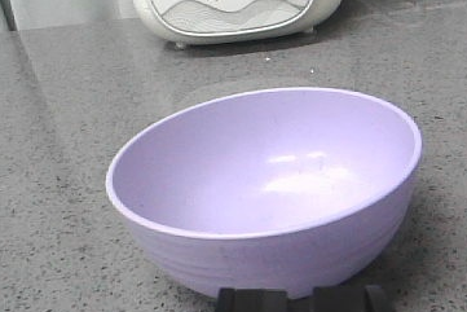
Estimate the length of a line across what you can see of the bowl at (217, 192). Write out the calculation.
Actual span ~ 11.9 cm
Edge pixels: (108, 192), (412, 192)
Span in the image = 412 - 108 = 304 px
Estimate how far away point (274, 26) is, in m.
0.562
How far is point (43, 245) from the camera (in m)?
0.337
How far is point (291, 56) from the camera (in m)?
0.560
